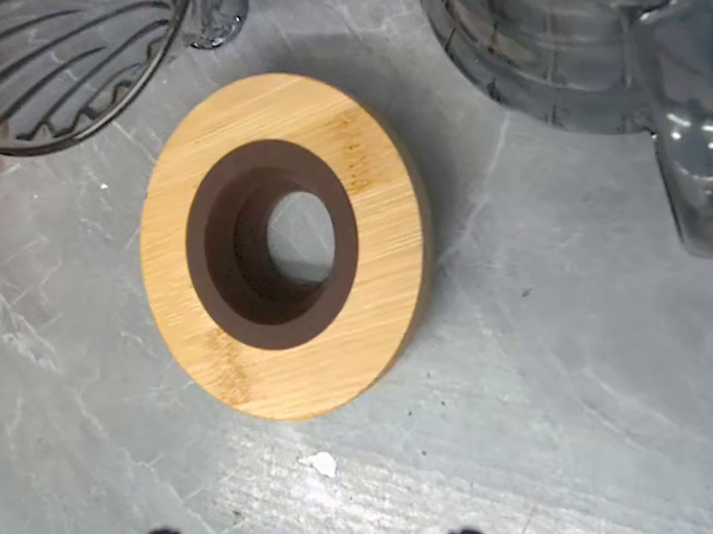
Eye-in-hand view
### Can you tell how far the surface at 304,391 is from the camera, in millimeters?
The depth is 218 mm.

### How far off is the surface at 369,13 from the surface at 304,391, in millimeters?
About 115 mm, straight-line.

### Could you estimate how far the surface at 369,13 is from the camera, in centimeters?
Maybe 22.6 cm.

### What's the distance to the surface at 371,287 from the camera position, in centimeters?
Close to 20.7 cm.

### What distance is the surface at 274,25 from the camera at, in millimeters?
About 238 mm from the camera.

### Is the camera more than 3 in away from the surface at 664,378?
Yes

